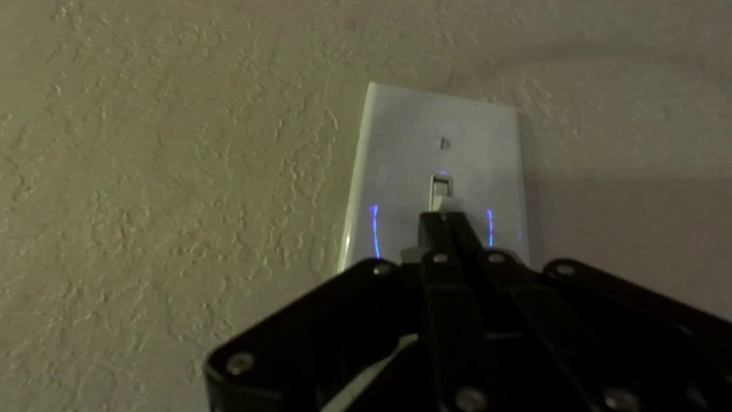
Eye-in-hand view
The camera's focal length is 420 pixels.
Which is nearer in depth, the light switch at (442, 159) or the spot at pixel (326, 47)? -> The light switch at (442, 159) is closer to the camera.
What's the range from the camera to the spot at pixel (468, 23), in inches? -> I'd say 9.9 in.
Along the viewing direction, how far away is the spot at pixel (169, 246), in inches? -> It's about 6.6 in away.
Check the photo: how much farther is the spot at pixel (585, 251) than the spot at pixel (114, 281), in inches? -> Around 1.1 in, I think.
